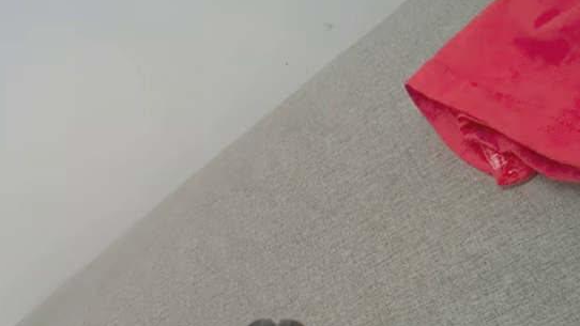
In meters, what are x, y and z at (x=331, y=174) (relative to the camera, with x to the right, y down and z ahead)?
(0.024, 0.008, 0.317)

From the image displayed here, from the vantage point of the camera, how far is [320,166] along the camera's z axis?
1.083 feet

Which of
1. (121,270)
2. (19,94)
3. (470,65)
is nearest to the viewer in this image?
(470,65)

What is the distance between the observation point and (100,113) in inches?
25.83

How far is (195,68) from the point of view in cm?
64.9

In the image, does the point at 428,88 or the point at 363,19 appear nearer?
the point at 428,88

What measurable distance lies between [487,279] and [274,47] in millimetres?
490

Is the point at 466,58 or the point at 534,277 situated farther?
the point at 466,58

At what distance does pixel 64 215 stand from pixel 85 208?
0.029 meters

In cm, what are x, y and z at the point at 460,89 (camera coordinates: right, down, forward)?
(7.8, -3.3, 25.2)

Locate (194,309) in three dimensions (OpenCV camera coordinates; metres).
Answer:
(-0.060, 0.091, 0.317)

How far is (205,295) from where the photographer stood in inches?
12.53

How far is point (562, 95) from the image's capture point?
0.685 ft

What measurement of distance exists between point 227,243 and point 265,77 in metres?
0.359

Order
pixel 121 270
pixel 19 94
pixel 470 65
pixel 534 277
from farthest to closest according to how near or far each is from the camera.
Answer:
1. pixel 19 94
2. pixel 121 270
3. pixel 470 65
4. pixel 534 277

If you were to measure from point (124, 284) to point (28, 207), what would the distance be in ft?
1.152

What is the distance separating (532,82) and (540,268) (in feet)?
0.253

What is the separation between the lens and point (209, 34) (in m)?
0.634

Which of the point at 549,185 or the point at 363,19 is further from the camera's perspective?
the point at 363,19

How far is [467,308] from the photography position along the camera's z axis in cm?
20.3

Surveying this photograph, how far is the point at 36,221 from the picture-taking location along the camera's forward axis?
69.4 cm

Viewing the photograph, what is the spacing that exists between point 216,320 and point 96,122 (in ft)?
1.437

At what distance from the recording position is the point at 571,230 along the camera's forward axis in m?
0.198
